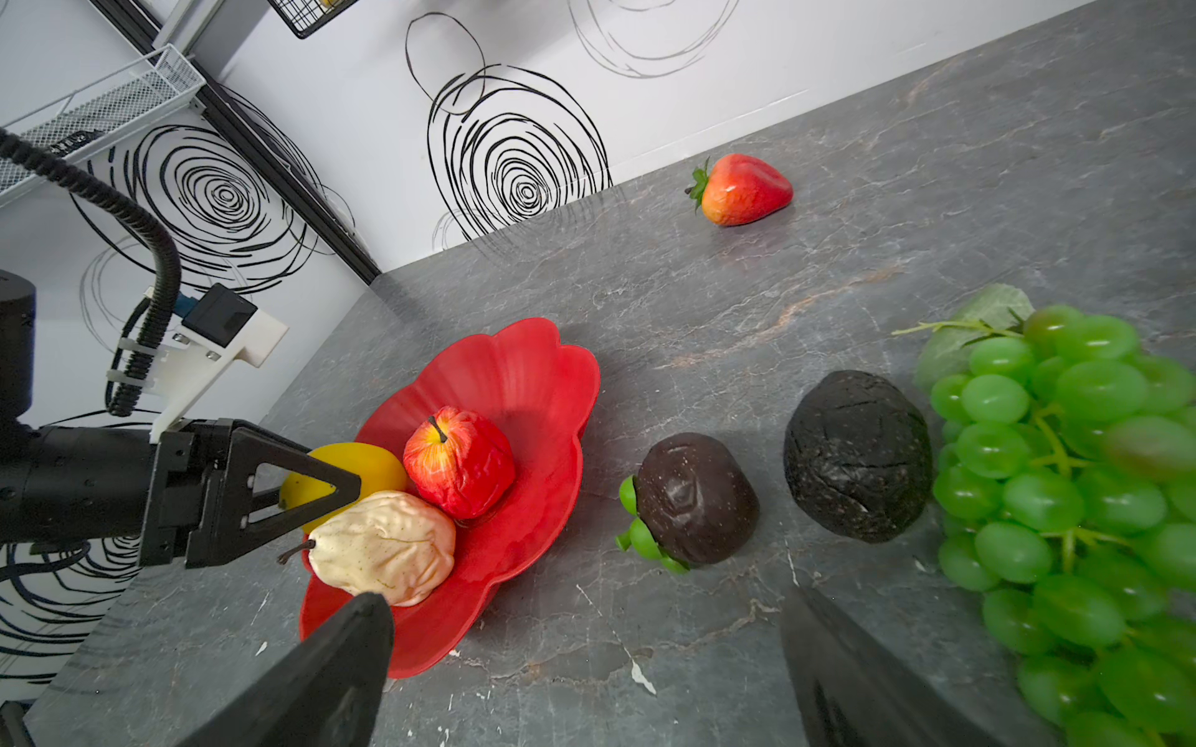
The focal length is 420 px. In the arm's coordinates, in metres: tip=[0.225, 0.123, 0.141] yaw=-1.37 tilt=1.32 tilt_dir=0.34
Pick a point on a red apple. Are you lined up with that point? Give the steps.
Red apple: pixel (458, 460)
Spot straight below the gripper: (729, 719)
Error right in the picture ~ -0.130 m
Error up in the picture ~ 0.129 m
Picture right, in the arm's axes = (cos(yaw), sin(yaw)) = (cos(-1.37), sin(-1.37)) = (0.199, -0.980)
Picture up, in the arm's axes = (-sin(yaw), cos(yaw)) = (0.980, 0.199)
Move = error right * picture right + error up * picture up = -0.130 * (0.199, -0.980) + 0.129 * (0.980, 0.199) = (0.101, 0.153) m
Target = tip + move = (0.225, 0.123) + (0.101, 0.153) = (0.326, 0.276) m
Distance to move = sqrt(0.101**2 + 0.153**2) = 0.183 m
Lined up (within 0.02 m)? 0.183 >= 0.02, so no
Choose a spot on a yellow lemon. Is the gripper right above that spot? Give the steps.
Yellow lemon: pixel (367, 460)
Spot straight below the gripper: (729, 719)
Error right in the picture ~ -0.216 m
Error up in the picture ~ 0.153 m
Picture right, in the arm's axes = (cos(yaw), sin(yaw)) = (cos(-1.37), sin(-1.37)) = (0.199, -0.980)
Picture up, in the arm's axes = (-sin(yaw), cos(yaw)) = (0.980, 0.199)
Move = error right * picture right + error up * picture up = -0.216 * (0.199, -0.980) + 0.153 * (0.980, 0.199) = (0.107, 0.242) m
Target = tip + move = (0.225, 0.123) + (0.107, 0.242) = (0.332, 0.365) m
Distance to move = sqrt(0.107**2 + 0.242**2) = 0.265 m
Lined up (within 0.02 m)? 0.265 >= 0.02, so no
